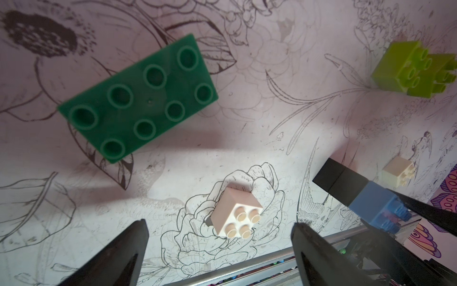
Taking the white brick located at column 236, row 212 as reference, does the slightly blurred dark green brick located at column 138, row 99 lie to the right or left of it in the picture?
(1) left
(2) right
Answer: 1
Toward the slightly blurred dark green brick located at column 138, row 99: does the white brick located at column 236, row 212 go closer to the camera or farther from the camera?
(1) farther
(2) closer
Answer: 2
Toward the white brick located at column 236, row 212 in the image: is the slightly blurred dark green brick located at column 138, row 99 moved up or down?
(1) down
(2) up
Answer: 1
